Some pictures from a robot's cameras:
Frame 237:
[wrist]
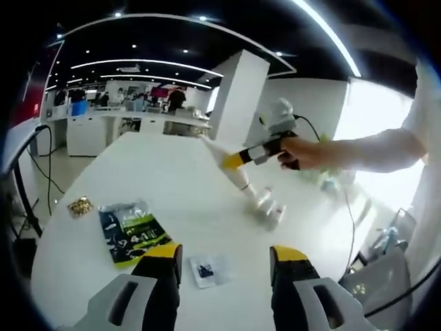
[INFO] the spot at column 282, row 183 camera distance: 68.6 cm
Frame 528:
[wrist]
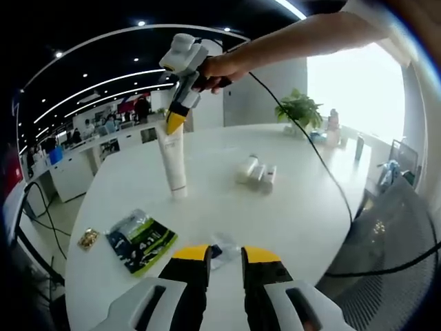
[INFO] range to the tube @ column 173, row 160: 30.2 cm
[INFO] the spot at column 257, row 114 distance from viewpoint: 276.1 cm
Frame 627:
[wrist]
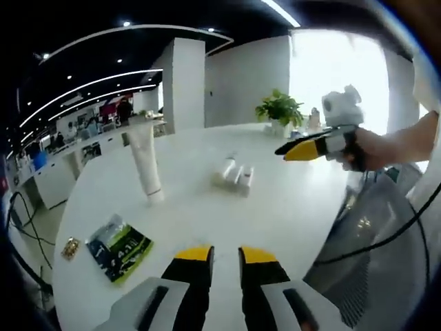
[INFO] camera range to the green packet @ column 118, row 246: 20.3 cm
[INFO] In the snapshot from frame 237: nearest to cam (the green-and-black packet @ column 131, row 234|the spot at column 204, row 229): the green-and-black packet @ column 131, row 234
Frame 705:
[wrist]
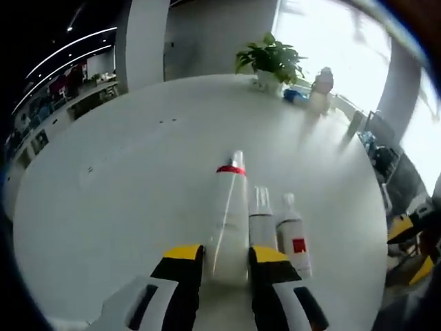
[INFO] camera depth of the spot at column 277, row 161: 25.9 cm
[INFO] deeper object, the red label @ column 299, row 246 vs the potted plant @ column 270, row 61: the potted plant
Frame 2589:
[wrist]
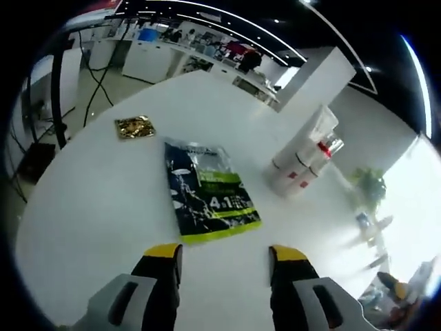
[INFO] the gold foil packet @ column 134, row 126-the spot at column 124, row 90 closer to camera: the gold foil packet @ column 134, row 126
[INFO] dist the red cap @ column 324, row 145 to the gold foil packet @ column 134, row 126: 34.4 cm
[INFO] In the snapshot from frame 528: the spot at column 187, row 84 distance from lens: 21.7 cm
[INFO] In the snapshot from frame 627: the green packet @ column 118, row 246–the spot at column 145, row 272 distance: 8.5 cm
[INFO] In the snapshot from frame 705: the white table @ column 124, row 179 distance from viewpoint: 19.0 cm
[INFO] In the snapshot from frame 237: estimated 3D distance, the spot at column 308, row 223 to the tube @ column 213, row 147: 38.1 cm
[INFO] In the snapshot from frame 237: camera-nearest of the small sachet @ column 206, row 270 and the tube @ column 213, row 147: the small sachet
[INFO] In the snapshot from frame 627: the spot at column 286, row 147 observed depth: 21.6 cm
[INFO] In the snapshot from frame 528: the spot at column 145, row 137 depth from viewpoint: 269.8 cm
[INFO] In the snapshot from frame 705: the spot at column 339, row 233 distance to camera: 16.7 cm
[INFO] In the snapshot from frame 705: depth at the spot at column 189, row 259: 8.4 cm
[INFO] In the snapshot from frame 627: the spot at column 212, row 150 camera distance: 68.0 cm
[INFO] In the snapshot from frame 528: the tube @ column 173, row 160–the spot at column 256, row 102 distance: 292.2 cm
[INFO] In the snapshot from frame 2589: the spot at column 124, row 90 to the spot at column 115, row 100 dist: 35.4 cm
